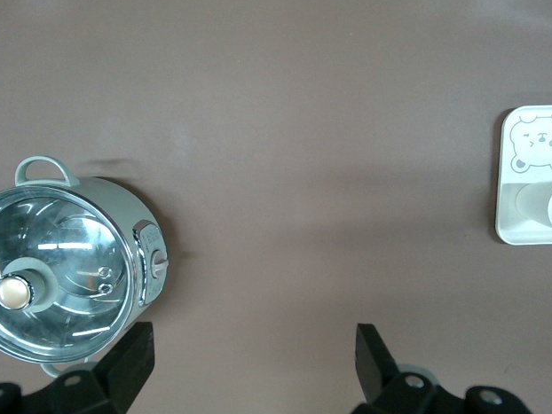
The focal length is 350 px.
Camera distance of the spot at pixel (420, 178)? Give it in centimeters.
55.7 centimeters
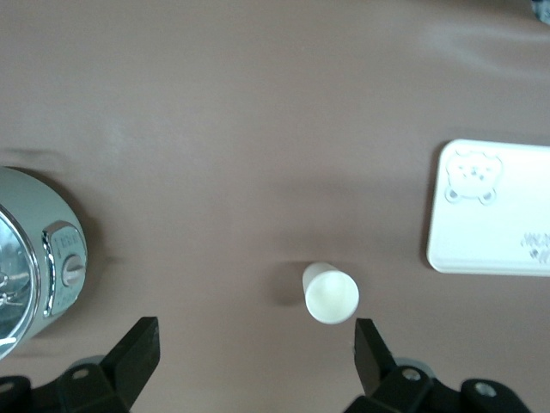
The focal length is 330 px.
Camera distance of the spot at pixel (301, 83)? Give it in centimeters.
50.8 centimeters
